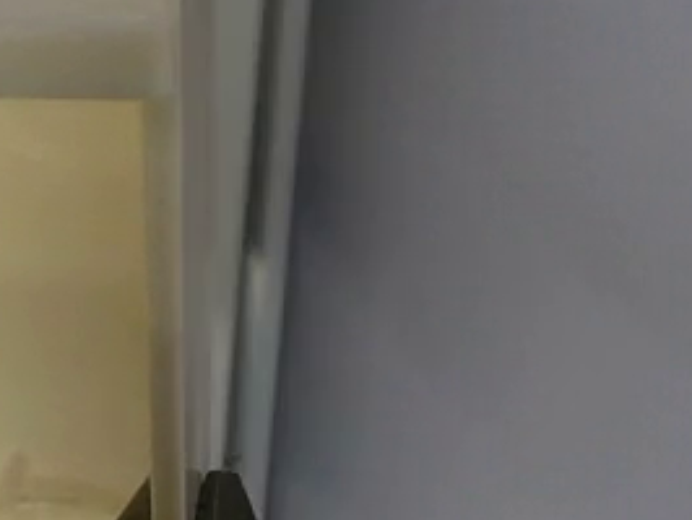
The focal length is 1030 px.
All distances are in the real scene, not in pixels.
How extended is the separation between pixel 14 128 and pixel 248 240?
0.187 m

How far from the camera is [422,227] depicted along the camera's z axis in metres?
0.319

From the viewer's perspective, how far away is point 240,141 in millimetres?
312

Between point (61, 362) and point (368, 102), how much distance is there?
0.615ft

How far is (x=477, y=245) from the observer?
307 mm

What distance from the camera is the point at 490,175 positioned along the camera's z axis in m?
0.299

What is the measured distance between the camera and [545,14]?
27.9 centimetres

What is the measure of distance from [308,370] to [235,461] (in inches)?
1.65

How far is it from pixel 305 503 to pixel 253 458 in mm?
35

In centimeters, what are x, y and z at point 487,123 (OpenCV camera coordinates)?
(3.9, -3.7, 29.6)

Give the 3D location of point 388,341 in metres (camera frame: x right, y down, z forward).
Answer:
(0.014, 0.027, 0.338)

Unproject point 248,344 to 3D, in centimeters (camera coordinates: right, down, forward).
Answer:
(-3.3, 2.8, 34.3)

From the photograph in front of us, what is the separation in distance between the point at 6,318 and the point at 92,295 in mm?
14

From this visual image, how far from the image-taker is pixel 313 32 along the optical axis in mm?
332

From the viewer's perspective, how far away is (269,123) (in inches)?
12.57

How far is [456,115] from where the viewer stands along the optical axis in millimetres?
303

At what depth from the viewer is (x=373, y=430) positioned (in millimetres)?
349

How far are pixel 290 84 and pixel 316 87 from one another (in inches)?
0.76
